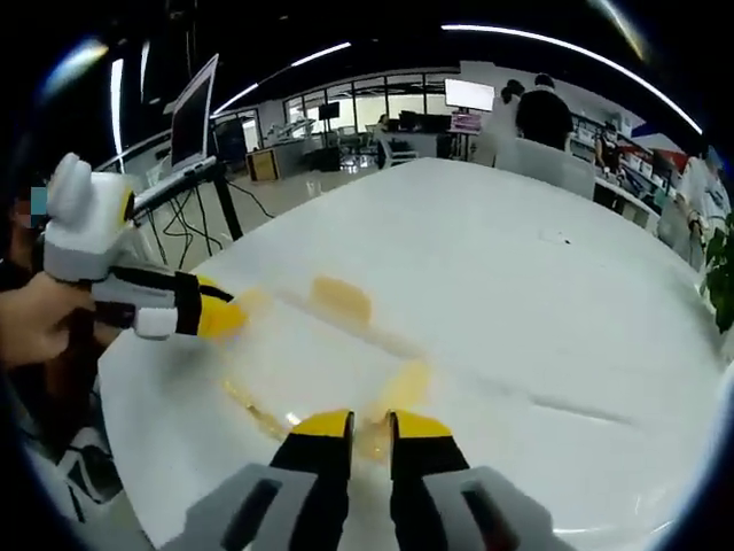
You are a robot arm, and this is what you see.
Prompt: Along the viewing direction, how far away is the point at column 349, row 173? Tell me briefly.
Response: Looks like 338.7 centimetres.

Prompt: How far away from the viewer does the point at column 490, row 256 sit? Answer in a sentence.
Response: The depth is 26.5 centimetres.

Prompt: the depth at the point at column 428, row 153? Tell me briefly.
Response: 294.7 centimetres.

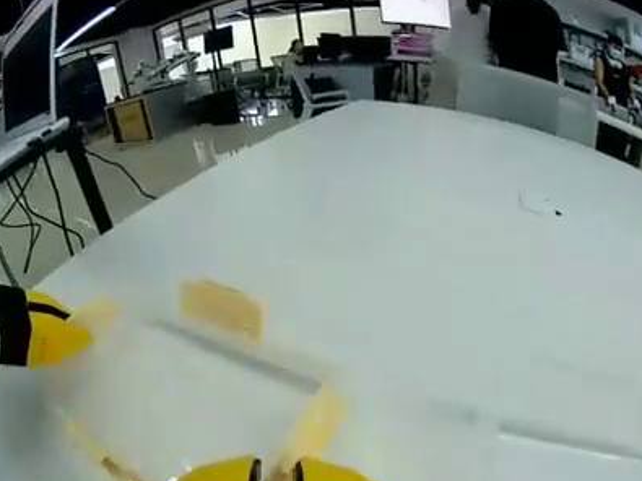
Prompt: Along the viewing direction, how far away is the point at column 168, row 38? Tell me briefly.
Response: Looks like 473.8 centimetres.

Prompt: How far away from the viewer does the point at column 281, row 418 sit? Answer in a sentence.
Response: The depth is 16.4 centimetres.

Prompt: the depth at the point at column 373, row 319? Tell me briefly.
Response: 22.4 centimetres.

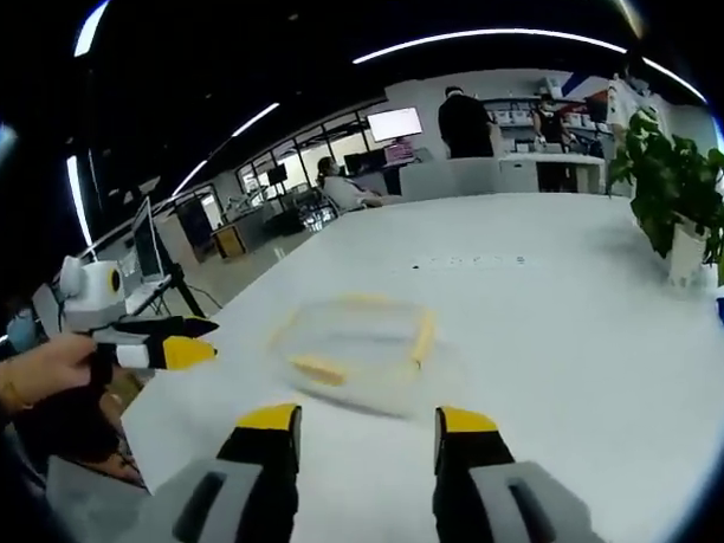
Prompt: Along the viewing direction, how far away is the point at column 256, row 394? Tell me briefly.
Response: Looks like 29.3 centimetres.

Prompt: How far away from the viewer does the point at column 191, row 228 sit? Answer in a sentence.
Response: The depth is 481.7 centimetres.

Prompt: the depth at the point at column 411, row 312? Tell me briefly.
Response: 36.1 centimetres.

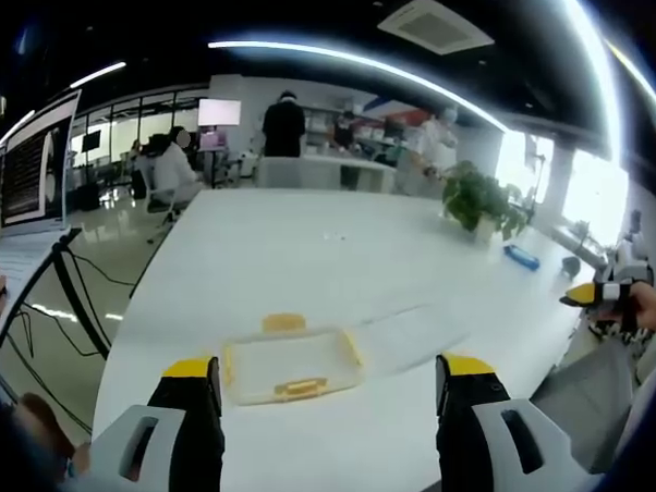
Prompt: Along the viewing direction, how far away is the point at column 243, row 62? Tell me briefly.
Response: Looks like 304.5 centimetres.

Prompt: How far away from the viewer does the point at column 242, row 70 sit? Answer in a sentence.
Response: The depth is 328.1 centimetres.

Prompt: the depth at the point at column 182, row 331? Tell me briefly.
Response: 29.7 centimetres.

